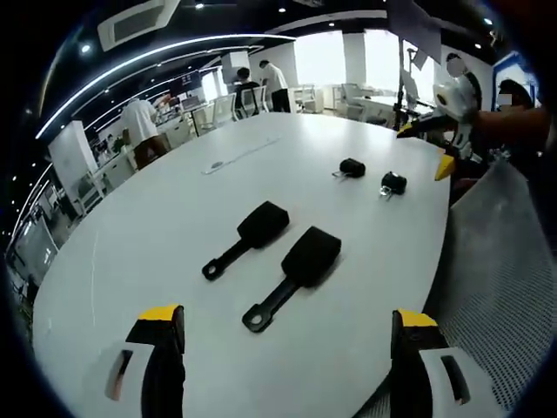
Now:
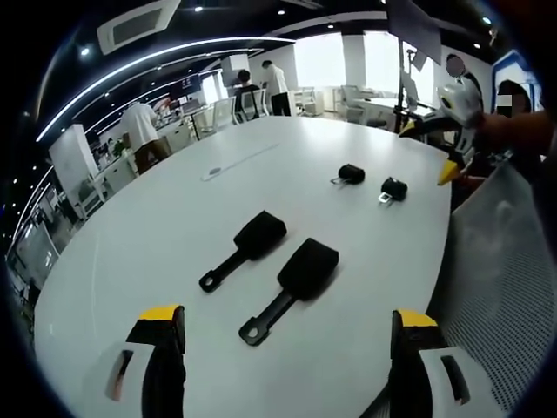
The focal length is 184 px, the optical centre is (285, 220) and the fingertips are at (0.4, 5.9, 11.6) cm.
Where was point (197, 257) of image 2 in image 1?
[199, 247]
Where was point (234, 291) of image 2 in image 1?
[237, 279]
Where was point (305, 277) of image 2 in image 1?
[308, 264]
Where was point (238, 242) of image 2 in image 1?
[241, 231]
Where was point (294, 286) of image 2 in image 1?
[297, 274]
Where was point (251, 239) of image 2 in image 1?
[254, 228]
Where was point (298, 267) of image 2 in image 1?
[301, 255]
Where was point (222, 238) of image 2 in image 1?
[224, 228]
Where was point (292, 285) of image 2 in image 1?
[295, 273]
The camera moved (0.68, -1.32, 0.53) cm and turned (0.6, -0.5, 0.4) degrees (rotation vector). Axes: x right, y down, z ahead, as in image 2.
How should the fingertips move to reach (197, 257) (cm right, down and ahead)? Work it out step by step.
Same point in image 1: (199, 247)
Lens distortion: small
Without the rotation = (199, 247) rotated by (-0.6, 0.5, -0.4) degrees = (201, 249)
Disparity in y = 249 - 257 = -8 px, too small to triangulate
Depth ≈ 29.0 cm
Right of the camera ≈ -15.2 cm
Down from the camera ≈ 6.3 cm
Offset = (right, down, depth) - fingertips = (-15.2, 6.3, 29.0) - (0.4, 5.9, 11.6) = (-15.6, 0.4, 17.4) cm
If I closed now, would that point be between the fingertips? no
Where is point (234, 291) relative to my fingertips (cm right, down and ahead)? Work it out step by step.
Same point in image 1: (237, 279)
Lens distortion: too large to triangulate
Depth ≈ 23.9 cm
Right of the camera ≈ -7.2 cm
Down from the camera ≈ 9.9 cm
Offset = (right, down, depth) - fingertips = (-7.2, 9.9, 23.9) - (0.4, 5.9, 11.6) = (-7.6, 4.0, 12.3) cm
If I closed now, would that point be between the fingertips? no
